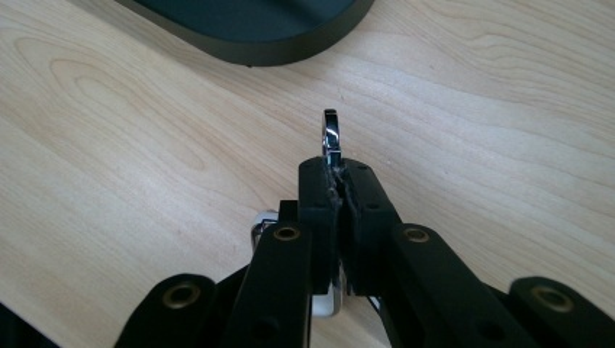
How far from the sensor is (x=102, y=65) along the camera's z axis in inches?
7.86

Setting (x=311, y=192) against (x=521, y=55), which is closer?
(x=311, y=192)

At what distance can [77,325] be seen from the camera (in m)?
0.186

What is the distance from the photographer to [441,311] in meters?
0.051

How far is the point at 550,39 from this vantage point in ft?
0.601

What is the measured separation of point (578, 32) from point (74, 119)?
309 millimetres

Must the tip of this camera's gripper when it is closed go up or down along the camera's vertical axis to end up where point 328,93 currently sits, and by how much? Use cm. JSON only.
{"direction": "up", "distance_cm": 5.4}

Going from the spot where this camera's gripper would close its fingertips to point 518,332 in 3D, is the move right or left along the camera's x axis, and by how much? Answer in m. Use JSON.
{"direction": "right", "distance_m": 0.023}

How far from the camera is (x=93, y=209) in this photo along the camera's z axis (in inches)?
7.54

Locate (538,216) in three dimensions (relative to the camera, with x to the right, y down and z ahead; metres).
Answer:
(0.129, 0.024, 0.175)

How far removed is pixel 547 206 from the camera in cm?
17.5

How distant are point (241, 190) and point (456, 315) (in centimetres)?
15.1

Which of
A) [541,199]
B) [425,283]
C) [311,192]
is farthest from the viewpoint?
[541,199]

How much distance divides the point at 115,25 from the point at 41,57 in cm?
5.3

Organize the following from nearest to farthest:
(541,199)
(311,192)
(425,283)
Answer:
(425,283)
(311,192)
(541,199)

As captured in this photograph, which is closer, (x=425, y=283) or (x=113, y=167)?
(x=425, y=283)

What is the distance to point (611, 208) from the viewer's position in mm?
173

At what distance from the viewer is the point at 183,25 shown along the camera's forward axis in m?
0.166

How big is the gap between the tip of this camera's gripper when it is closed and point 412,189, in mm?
85

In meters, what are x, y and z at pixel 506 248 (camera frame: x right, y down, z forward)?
(0.111, 0.042, 0.174)

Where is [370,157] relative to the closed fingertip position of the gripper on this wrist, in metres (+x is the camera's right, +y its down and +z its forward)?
(0.028, -0.016, 0.071)

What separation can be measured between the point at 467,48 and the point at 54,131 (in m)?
0.260

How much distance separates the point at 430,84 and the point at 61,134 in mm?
229

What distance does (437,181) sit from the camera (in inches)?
7.08

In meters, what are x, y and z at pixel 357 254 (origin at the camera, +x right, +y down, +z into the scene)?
(0.013, 0.020, 0.079)

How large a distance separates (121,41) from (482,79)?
0.224 meters

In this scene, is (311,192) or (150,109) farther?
(150,109)
